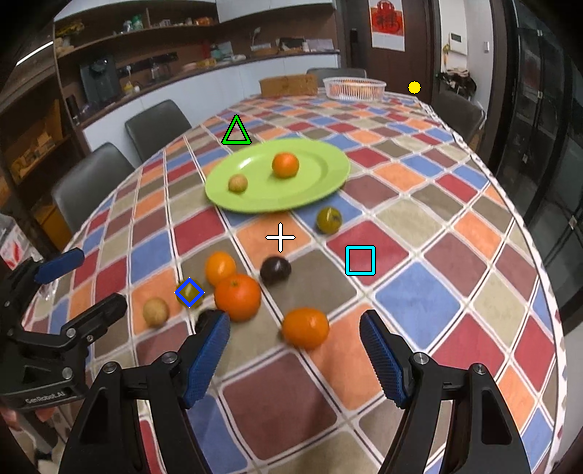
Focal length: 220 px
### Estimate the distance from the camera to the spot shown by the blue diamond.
The spot shown by the blue diamond appears at a camera distance of 7.2 inches.

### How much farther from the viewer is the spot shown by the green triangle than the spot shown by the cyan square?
Along the optical axis, the spot shown by the green triangle is offset behind the spot shown by the cyan square by 13.1 inches.

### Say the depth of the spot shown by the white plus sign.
The spot shown by the white plus sign lies at roughly 9.7 inches from the camera.

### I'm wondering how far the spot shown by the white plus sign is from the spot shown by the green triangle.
The direct distance between the spot shown by the green triangle and the spot shown by the white plus sign works out to 18.3 inches.

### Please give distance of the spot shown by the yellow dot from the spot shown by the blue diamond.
The actual distance between the spot shown by the yellow dot and the spot shown by the blue diamond is close to 101.7 inches.

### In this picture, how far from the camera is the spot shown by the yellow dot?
From the viewpoint of this photo, the spot shown by the yellow dot is 62.9 inches away.

